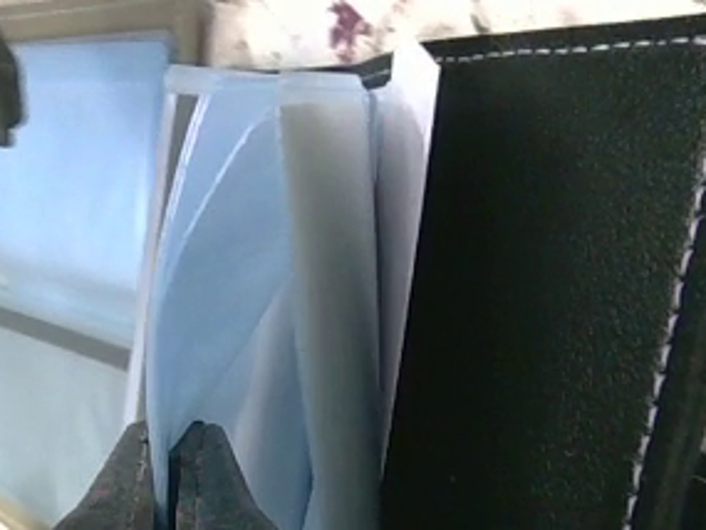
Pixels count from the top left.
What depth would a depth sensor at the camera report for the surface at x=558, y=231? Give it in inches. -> 5.2 in or so.
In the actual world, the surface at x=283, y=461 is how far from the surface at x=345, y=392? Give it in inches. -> Looks like 0.5 in.
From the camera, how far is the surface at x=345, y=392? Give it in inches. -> About 5.6 in from the camera.
